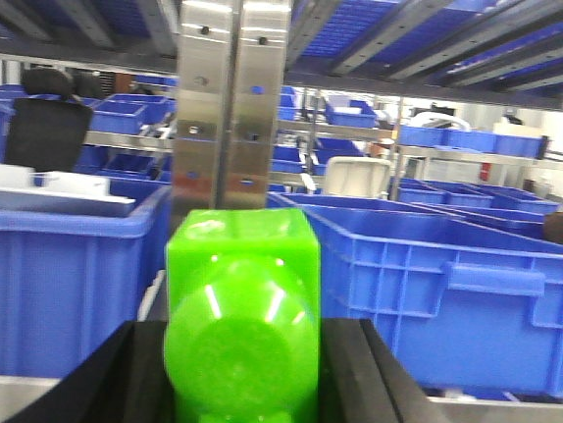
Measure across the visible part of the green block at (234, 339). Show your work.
True size ≈ 3.0 cm
Edges: (164, 339), (320, 339)
Apparent size = 320 − 164 = 156 px
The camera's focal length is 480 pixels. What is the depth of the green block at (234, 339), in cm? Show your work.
Depth = focal length × true size / apparent size = 480 × 3.0 / 156 = 9.2 cm
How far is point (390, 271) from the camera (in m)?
0.498
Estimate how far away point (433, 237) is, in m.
0.910
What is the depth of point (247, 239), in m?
0.099
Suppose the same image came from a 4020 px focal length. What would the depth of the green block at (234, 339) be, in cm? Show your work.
Depth = focal length × true size / apparent size = 4020 × 3.0 / 156 = 77.3 cm
